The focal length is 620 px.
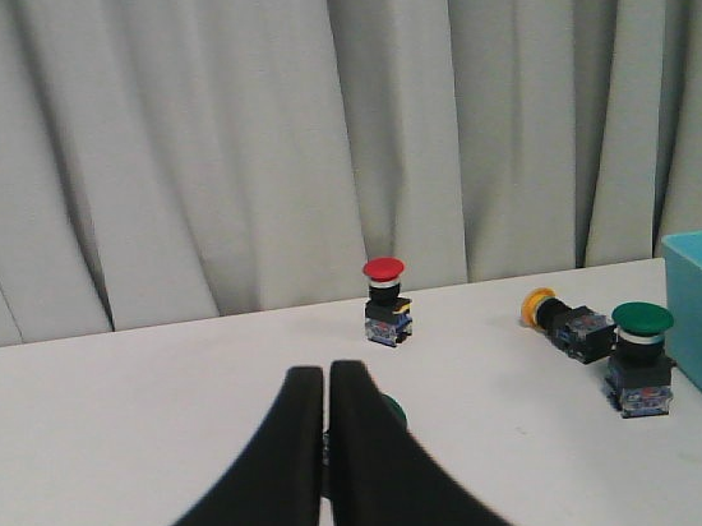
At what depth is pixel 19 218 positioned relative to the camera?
24.09 inches

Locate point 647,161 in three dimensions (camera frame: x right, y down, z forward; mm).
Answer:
(302, -103, 643)

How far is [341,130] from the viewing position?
0.607 m

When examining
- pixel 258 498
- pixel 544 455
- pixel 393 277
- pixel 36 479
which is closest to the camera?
pixel 258 498

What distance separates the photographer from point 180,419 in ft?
1.668

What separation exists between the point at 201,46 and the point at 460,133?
0.269 m

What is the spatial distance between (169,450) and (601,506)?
0.299 meters

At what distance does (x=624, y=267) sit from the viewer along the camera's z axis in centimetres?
68.2

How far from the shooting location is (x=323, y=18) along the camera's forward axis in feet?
1.847

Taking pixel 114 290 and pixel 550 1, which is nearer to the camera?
pixel 550 1

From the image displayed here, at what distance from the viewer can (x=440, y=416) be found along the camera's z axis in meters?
0.470

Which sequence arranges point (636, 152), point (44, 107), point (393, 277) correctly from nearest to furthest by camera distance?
1. point (393, 277)
2. point (44, 107)
3. point (636, 152)

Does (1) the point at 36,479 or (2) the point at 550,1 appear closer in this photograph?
(1) the point at 36,479

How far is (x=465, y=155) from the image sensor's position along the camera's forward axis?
2.140ft

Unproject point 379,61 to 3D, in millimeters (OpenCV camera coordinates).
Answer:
(27, -187, 580)

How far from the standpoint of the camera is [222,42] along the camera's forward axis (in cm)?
57.0

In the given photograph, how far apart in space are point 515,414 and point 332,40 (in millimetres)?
363

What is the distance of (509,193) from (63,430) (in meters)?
0.469

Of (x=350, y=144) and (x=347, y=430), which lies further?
(x=350, y=144)

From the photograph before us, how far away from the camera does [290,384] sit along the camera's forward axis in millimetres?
111

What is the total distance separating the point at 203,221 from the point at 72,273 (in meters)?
0.144

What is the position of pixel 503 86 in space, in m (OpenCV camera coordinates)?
(0.146, -0.170, 0.601)

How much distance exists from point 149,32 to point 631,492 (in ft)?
1.733
